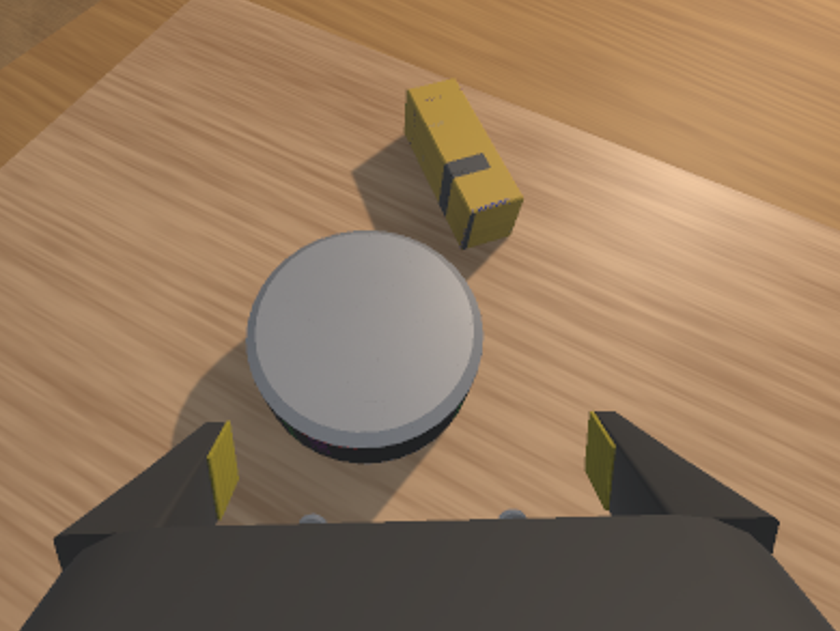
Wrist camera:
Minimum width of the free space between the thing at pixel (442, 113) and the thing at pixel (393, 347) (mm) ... 25
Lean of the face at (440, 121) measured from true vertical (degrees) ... 89
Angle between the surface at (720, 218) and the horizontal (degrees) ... 0
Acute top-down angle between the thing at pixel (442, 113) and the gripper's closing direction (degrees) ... 71
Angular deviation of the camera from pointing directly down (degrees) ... 26
